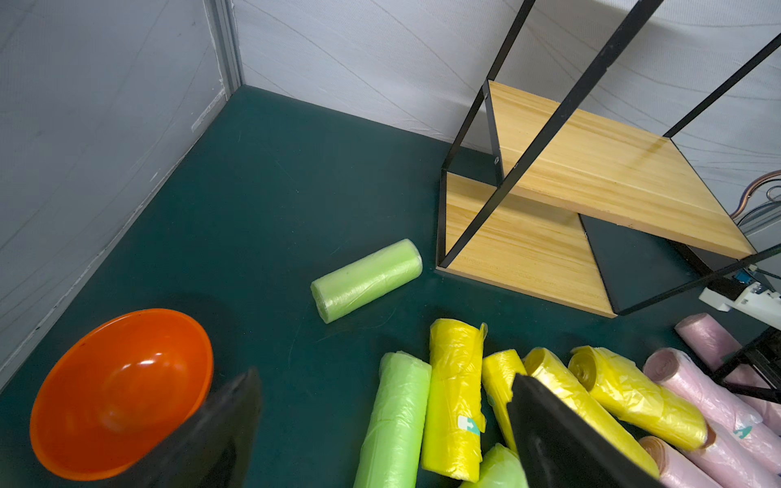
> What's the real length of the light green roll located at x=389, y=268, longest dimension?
13.8 cm.
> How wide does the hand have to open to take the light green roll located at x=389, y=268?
4.7 cm.
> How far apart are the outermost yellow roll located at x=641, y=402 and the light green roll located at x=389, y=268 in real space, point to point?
31.5 cm.
